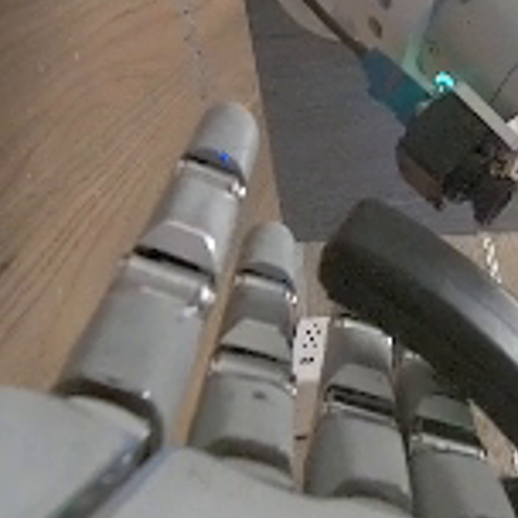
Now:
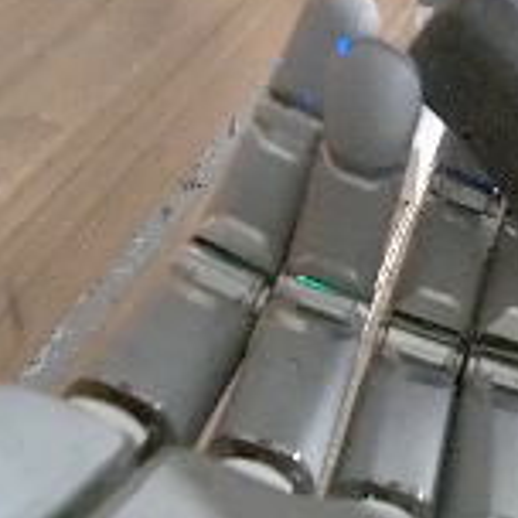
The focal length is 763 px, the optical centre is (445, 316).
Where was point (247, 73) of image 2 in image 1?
hidden
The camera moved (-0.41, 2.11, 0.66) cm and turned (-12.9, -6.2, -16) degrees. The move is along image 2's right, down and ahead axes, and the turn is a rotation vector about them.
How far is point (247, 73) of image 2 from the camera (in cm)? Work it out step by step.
Same point in image 1: hidden, so can't triangulate
Depth: about 45.9 cm
